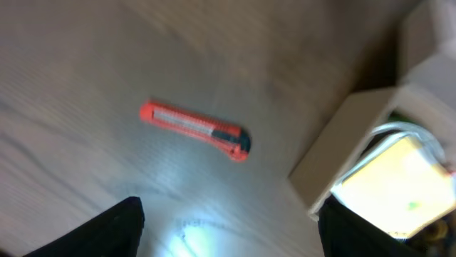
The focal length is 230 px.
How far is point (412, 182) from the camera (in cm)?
19.6
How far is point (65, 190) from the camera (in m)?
0.31
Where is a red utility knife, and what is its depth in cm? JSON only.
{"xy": [225, 135], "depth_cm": 28.5}
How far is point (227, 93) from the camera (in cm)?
28.8
